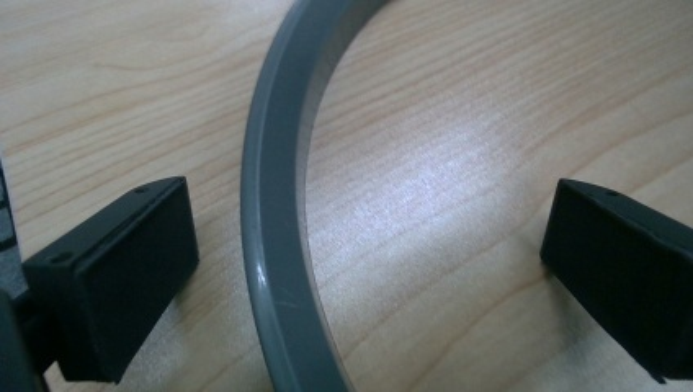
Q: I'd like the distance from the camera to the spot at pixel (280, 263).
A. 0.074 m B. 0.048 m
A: A
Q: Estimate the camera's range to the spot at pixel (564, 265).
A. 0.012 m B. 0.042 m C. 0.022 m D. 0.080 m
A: D
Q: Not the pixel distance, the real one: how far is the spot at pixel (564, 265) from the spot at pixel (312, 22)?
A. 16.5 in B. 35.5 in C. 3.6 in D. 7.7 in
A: C
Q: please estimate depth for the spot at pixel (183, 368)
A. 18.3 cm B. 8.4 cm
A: B
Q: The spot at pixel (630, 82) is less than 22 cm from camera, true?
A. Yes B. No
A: A
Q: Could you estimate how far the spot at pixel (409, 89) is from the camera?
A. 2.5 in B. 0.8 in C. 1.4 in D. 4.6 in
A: D
